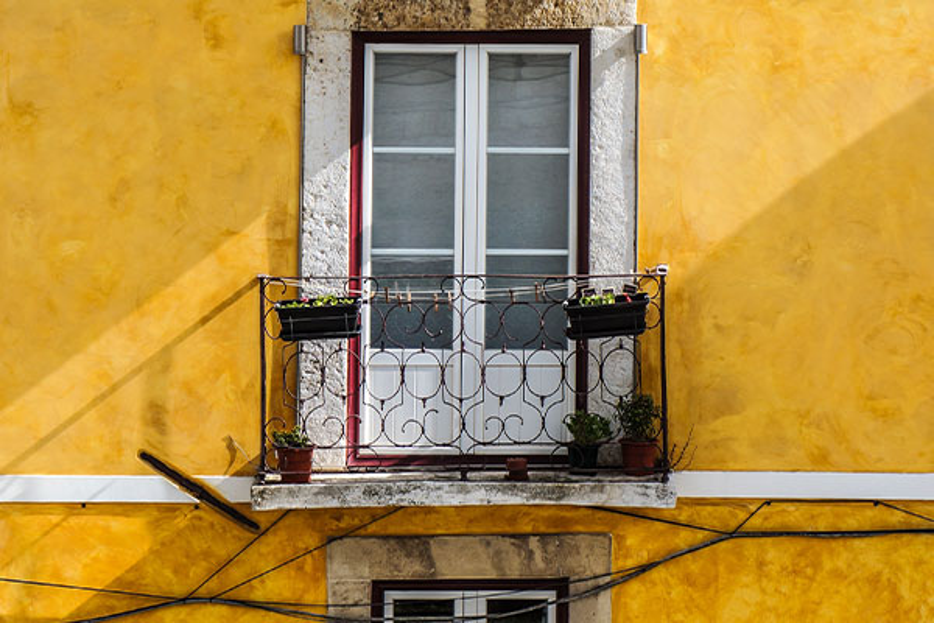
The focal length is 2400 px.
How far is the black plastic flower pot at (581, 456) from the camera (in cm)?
1202.3
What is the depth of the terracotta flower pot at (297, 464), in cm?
1177.3
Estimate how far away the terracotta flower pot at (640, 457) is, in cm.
1184.4
